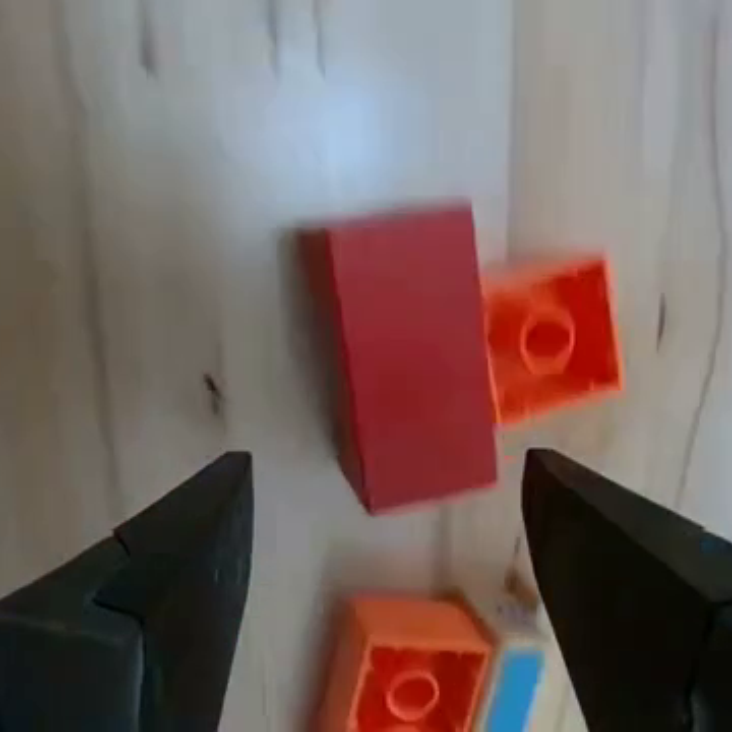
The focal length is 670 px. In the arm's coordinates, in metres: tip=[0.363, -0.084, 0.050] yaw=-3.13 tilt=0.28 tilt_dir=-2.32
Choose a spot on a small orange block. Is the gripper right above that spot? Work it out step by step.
Small orange block: pixel (550, 324)
Where the gripper would land: (354, 447)
Offset right in the picture ≈ 0.045 m
Offset up in the picture ≈ 0.022 m
Picture right, in the arm's axes = (cos(yaw), sin(yaw)) = (cos(-3.13), sin(-3.13)) = (-1.000, -0.012)
Picture up, in the arm's axes = (-sin(yaw), cos(yaw)) = (0.012, -1.000)
Move = offset right × picture right + offset up × picture up = 0.045 × (-1.000, -0.012) + 0.022 × (0.012, -1.000) = (-0.045, -0.023) m
Goal = tip + move = (0.363, -0.084) + (-0.045, -0.023) = (0.318, -0.107) m
Distance to move = √((-0.045)² + (-0.023)²) = 0.051 m
Lined up (within 0.02 m)? 0.051 ≥ 0.02, so no
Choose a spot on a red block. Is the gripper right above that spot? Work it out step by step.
Red block: pixel (393, 261)
Where the gripper would land: (354, 447)
Offset right in the picture ≈ 0.006 m
Offset up in the picture ≈ 0.036 m
Picture right, in the arm's axes = (cos(yaw), sin(yaw)) = (cos(-3.13), sin(-3.13)) = (-1.000, -0.012)
Picture up, in the arm's axes = (-sin(yaw), cos(yaw)) = (0.012, -1.000)
Move = offset right × picture right + offset up × picture up = 0.006 × (-1.000, -0.012) + 0.036 × (0.012, -1.000) = (-0.006, -0.036) m
Goal = tip + move = (0.363, -0.084) + (-0.006, -0.036) = (0.357, -0.120) m
Distance to move = √((-0.006)² + (-0.036)²) = 0.036 m
Lined up (within 0.02 m)? 0.036 ≥ 0.02, so no
